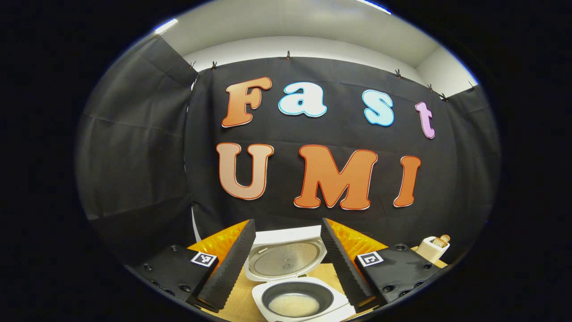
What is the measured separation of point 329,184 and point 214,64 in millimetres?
1163

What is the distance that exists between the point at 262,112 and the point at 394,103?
0.730m

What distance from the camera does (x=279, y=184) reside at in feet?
2.056

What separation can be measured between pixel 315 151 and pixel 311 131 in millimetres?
105

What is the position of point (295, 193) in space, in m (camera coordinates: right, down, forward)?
(0.043, 0.154, 0.615)

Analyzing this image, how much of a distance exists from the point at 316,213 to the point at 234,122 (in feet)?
2.101

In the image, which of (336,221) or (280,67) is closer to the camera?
(336,221)

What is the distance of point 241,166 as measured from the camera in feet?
2.186

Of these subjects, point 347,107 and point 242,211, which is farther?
point 242,211

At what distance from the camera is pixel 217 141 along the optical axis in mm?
702

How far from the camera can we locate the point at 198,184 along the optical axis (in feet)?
2.315

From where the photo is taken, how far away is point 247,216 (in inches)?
26.00

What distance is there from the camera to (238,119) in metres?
0.671

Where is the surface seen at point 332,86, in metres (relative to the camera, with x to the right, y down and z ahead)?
(0.238, -0.446, 0.609)

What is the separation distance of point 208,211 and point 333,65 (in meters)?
1.211

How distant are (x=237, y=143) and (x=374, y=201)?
73.8 centimetres

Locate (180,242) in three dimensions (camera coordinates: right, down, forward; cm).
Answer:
(-61.3, 52.6, 53.5)

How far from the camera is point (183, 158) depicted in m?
0.684

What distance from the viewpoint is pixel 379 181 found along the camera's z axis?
56.0 cm

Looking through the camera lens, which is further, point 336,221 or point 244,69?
point 244,69

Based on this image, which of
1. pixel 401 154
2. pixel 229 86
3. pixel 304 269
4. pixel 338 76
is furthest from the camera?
pixel 229 86

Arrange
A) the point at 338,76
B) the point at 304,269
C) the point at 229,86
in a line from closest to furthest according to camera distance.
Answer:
the point at 304,269 < the point at 338,76 < the point at 229,86

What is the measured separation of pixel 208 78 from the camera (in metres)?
0.703
